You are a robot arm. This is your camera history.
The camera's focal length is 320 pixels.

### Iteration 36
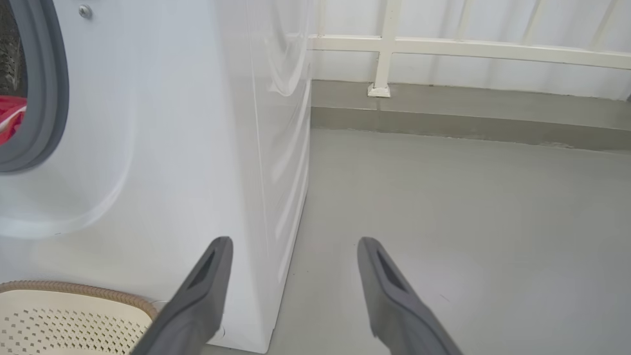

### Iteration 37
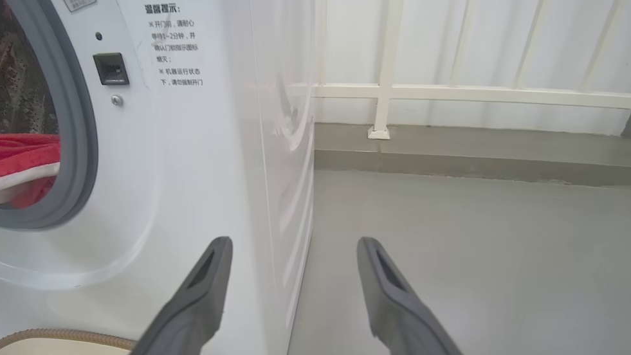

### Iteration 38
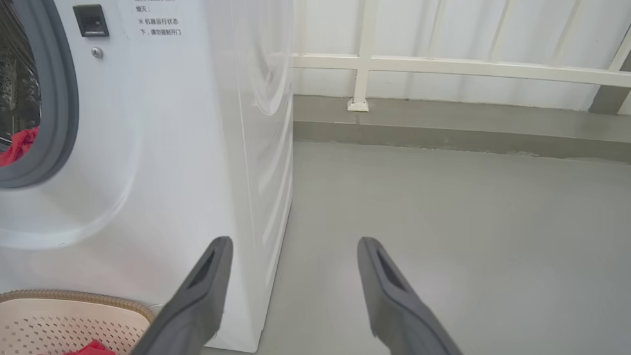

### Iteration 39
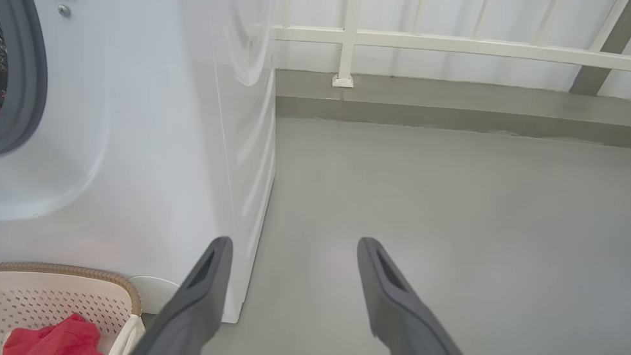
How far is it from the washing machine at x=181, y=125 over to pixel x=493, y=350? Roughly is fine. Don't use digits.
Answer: Twenty-one inches
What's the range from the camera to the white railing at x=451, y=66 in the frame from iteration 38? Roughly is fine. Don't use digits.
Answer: Thirty-eight inches
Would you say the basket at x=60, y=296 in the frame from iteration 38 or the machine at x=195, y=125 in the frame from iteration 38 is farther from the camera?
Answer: The basket
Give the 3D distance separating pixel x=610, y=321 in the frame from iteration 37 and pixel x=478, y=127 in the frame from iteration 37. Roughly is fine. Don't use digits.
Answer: Twenty-seven inches
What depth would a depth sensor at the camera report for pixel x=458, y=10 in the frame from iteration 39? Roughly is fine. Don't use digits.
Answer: Thirty-eight inches
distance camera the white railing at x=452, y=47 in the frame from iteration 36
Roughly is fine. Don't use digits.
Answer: Thirty-five inches
